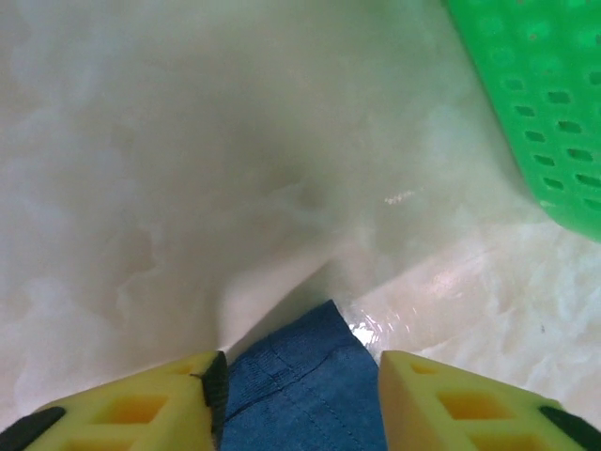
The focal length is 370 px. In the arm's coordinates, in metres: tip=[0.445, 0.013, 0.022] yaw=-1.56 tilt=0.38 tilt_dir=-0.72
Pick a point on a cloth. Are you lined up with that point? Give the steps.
Cloth: at (303, 385)
Spot straight below the gripper: (291, 346)
Error right in the picture ≈ 0.004 m
Error up in the picture ≈ -0.013 m
Picture right, in the arm's axes = (cos(yaw), sin(yaw)) = (cos(-1.56), sin(-1.56)) = (0.011, -1.000)
Picture up, in the arm's axes = (-sin(yaw), cos(yaw)) = (1.000, 0.011)
Move = error right · picture right + error up · picture up = 0.004 · (0.011, -1.000) + (-0.013) · (1.000, 0.011) = (-0.013, -0.004) m
New position = tip + move = (0.445, 0.013) + (-0.013, -0.004) = (0.432, 0.009) m
Distance to move = √((-0.013)² + (-0.004)²) = 0.014 m
Lined up (within 0.02 m)? 0.014 < 0.02, so yes
